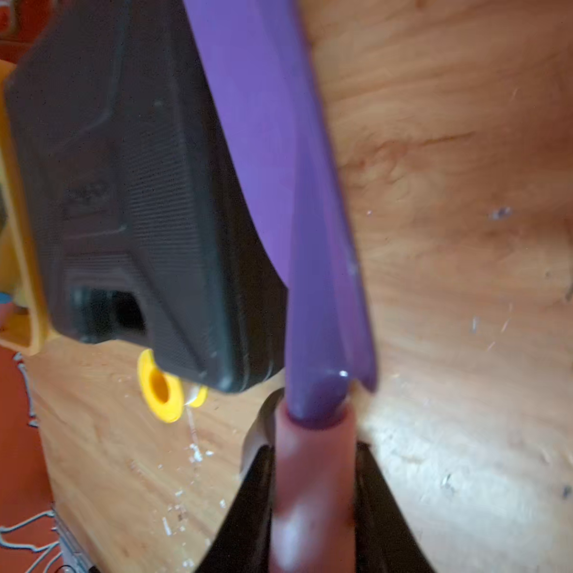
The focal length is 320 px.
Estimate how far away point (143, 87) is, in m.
0.13
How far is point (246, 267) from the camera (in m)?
0.14
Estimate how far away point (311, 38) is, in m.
0.15
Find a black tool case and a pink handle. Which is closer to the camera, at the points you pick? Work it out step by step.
Black tool case: pixel (159, 275), depth ≈ 15.1 cm
Pink handle: pixel (312, 544), depth ≈ 6.9 cm
Compare the depths: 6.9 < 15.1
Closer: pink handle
